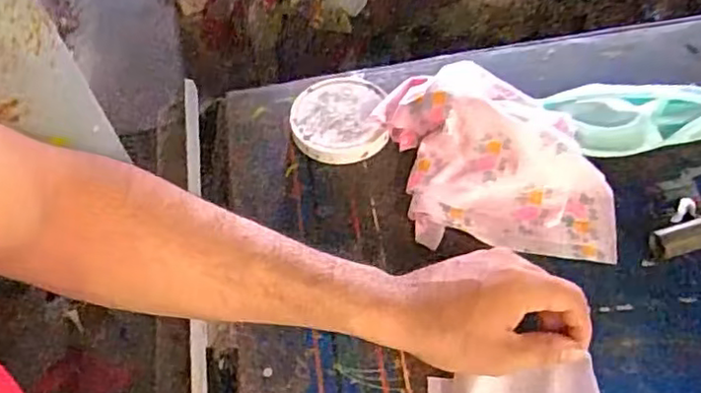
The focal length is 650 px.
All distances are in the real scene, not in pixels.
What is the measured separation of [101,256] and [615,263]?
382 mm

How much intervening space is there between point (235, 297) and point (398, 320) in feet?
0.351

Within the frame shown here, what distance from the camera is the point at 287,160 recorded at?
59.0 centimetres

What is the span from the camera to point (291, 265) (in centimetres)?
41.4

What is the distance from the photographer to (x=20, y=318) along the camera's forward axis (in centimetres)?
41.8

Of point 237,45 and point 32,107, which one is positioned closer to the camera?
point 32,107

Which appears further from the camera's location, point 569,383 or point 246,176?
point 246,176

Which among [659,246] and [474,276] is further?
[659,246]

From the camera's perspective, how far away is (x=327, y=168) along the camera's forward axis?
580 mm

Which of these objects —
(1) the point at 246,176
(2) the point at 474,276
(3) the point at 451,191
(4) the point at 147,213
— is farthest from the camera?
(1) the point at 246,176

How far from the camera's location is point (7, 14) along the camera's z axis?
412 millimetres

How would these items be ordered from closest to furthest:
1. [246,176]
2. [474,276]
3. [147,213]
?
[147,213] < [474,276] < [246,176]

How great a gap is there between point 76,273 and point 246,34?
1.906 meters

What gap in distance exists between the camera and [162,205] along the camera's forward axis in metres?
0.389

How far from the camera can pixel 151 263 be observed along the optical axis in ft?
1.280

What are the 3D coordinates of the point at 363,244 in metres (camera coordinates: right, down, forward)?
(0.010, 0.040, 0.531)

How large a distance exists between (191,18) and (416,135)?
181.2 cm

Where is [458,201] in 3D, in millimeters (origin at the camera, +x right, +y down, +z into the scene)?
(89, 4, 541)

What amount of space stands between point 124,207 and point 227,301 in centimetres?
9.1

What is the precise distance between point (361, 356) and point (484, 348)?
100 millimetres

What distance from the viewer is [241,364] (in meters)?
0.484

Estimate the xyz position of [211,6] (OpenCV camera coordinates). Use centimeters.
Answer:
(-45.7, -62.2, 212.1)

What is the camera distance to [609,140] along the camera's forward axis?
0.564 metres
